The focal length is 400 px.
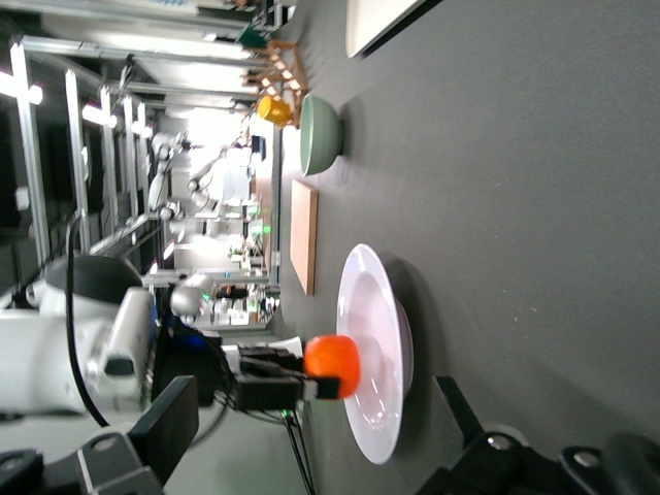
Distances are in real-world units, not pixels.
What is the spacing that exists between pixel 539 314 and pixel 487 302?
0.05 meters

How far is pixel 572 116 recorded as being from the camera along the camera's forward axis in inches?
7.70

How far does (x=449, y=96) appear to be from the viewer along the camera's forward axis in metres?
0.31

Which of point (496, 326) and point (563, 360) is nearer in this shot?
point (563, 360)

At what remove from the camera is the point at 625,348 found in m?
0.17

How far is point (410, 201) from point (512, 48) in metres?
0.17

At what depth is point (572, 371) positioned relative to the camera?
0.20 meters

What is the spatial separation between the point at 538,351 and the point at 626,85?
0.14 m

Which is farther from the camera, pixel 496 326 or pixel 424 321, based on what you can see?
pixel 424 321

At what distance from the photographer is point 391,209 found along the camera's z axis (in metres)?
0.44

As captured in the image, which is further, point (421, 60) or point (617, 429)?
point (421, 60)

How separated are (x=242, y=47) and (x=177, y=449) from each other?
1.26 m

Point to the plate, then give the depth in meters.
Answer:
[376,361], 0.446 meters

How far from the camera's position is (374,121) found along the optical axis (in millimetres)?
494

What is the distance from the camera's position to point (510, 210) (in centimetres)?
24.2

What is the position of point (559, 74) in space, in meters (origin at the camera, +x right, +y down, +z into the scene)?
(0.117, -0.090, 0.204)

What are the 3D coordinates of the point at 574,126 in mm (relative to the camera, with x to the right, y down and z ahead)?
(119, -60, 194)

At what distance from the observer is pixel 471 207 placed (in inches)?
11.19
